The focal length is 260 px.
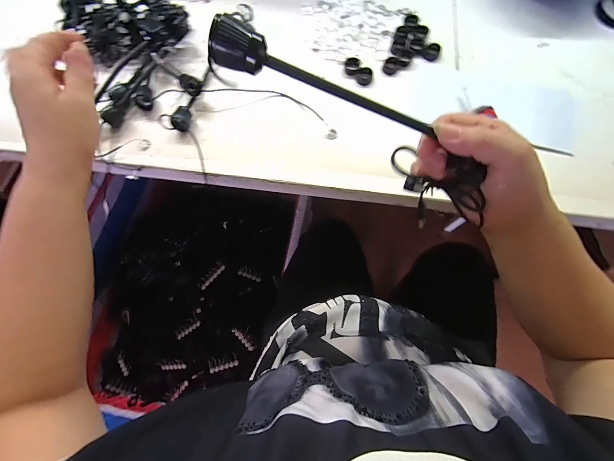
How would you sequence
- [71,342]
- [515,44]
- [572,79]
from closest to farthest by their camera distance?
1. [71,342]
2. [572,79]
3. [515,44]

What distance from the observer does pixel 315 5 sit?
490 millimetres

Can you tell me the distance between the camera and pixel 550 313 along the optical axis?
255mm

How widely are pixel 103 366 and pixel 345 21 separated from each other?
3.721ft

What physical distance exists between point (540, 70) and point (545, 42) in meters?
0.065

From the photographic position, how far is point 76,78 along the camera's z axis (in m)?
0.228

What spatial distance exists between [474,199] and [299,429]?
232mm

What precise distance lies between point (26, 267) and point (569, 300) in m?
0.479

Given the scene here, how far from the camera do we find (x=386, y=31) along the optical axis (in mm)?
454

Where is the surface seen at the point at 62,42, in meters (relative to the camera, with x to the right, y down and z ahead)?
(-0.223, -0.171, 0.239)

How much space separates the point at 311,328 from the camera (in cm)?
37.4

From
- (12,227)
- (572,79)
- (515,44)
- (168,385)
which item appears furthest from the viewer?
(168,385)

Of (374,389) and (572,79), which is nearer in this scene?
(374,389)

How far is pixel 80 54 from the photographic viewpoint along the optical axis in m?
0.231

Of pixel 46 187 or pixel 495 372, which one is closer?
pixel 46 187

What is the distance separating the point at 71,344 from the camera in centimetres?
23.7

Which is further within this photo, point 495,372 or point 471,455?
point 495,372

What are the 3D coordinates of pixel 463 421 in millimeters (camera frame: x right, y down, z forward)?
(122, 148, 204)

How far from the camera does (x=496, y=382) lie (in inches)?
9.55

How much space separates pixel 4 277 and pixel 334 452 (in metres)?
0.295

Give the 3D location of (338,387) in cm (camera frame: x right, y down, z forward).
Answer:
(2.8, 14.0, 23.3)

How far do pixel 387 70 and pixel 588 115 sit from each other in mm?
302

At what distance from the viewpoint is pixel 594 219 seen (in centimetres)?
34.5
